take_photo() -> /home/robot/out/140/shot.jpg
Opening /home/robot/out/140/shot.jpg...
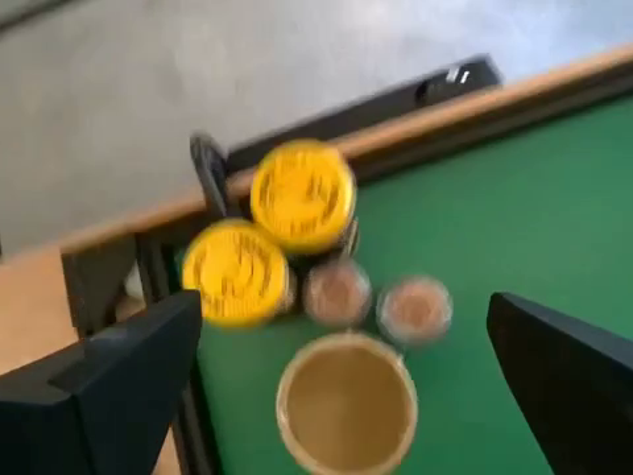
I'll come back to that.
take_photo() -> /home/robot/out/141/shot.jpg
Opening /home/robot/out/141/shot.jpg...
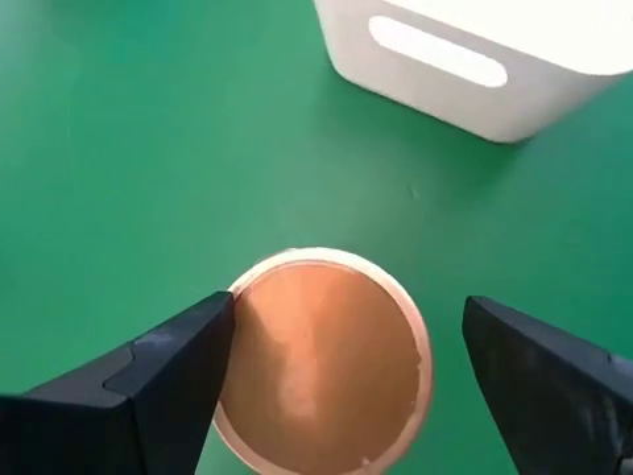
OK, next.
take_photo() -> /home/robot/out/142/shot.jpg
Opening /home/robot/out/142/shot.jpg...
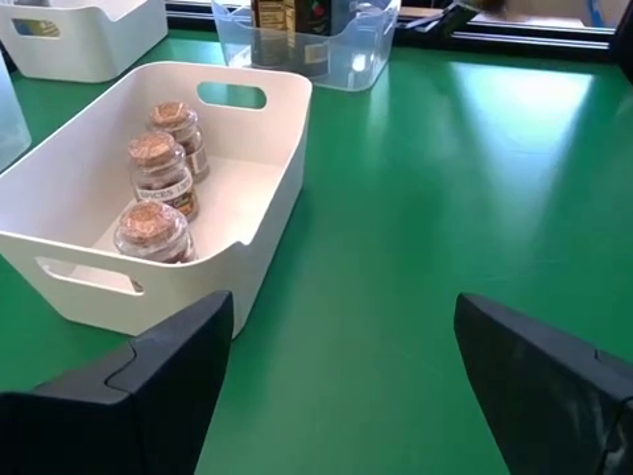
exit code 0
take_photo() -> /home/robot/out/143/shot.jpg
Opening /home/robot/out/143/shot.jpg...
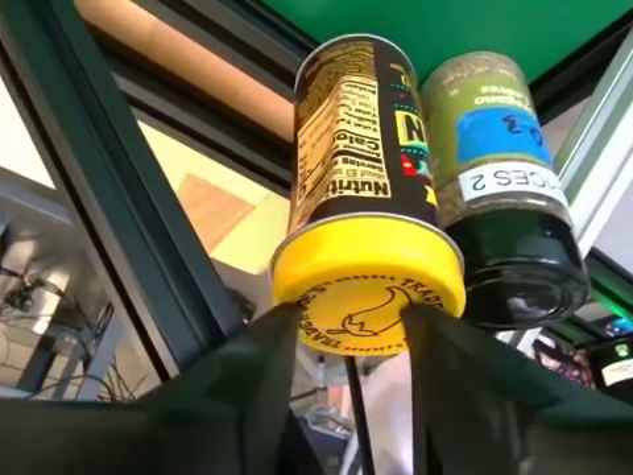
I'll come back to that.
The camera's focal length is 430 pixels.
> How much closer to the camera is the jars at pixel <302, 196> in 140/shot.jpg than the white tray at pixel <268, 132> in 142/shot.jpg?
14.2 cm
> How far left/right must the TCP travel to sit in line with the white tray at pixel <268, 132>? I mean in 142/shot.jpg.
3.5 cm to the left
